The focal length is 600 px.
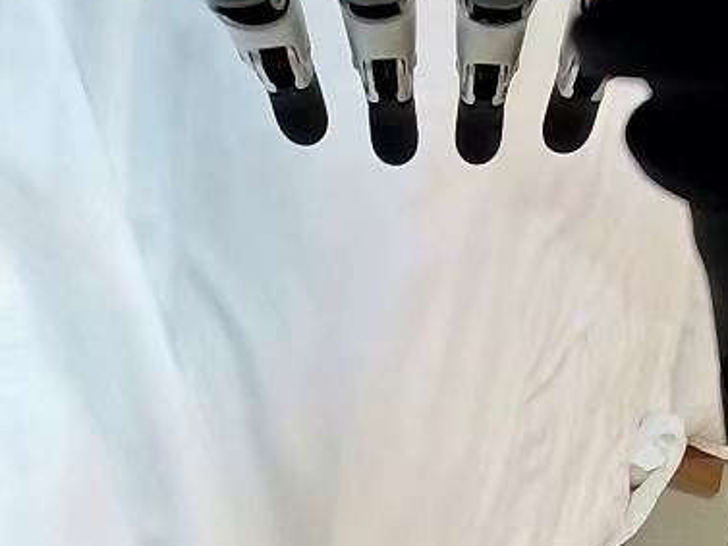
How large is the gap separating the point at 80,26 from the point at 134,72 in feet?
0.083

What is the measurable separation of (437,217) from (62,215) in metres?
0.192

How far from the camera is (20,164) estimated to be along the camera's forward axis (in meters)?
0.270

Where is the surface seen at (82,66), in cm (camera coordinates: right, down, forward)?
(-11.2, -8.4, 27.5)

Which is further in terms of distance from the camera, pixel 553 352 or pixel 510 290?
pixel 553 352

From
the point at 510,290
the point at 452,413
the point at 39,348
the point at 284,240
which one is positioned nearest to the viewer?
the point at 39,348

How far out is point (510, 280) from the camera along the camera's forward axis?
1.439 feet

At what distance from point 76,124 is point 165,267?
0.067m

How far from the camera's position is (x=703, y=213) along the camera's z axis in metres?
0.057

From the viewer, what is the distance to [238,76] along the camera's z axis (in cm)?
28.7

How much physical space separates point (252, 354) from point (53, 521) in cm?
9.3

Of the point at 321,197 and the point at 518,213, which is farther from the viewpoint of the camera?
the point at 518,213

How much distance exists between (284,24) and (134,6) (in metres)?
0.172

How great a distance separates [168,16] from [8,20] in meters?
0.057

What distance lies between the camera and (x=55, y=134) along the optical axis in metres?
0.273

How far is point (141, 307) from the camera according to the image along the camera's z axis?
27.3 cm

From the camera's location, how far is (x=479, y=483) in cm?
44.1

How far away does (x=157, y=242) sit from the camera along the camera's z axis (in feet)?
0.910

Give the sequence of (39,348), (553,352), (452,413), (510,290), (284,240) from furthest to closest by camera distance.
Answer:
(553,352)
(510,290)
(452,413)
(284,240)
(39,348)

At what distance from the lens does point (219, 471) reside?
27.5 cm

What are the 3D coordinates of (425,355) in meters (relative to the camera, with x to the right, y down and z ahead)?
(0.038, 0.051, 0.371)

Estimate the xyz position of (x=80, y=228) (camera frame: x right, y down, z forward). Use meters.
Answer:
(-0.113, -0.018, 0.274)

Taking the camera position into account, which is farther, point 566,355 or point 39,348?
point 566,355
